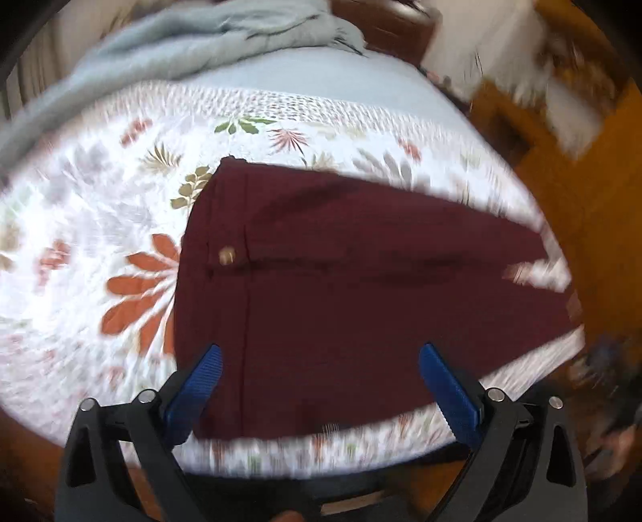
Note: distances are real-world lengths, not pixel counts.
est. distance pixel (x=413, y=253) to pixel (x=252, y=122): 36.7 cm
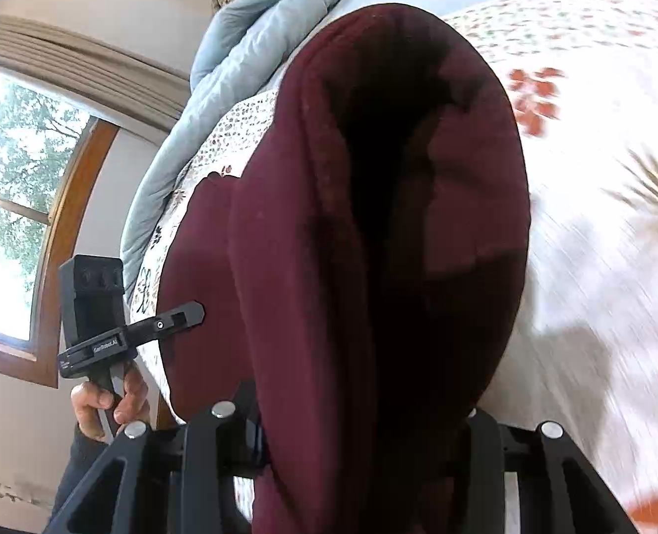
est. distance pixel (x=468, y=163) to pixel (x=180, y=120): 84.8 cm
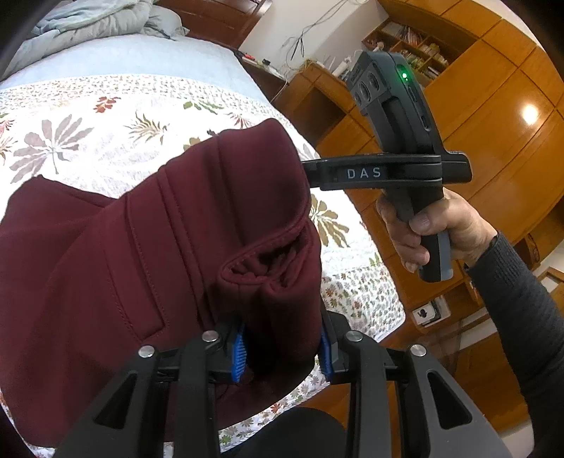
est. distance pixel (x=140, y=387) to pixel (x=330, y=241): 41.4 cm
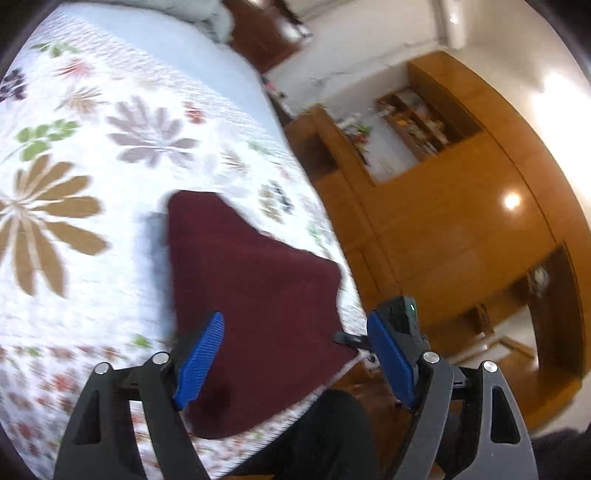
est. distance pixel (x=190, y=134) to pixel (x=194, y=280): 27.2 cm
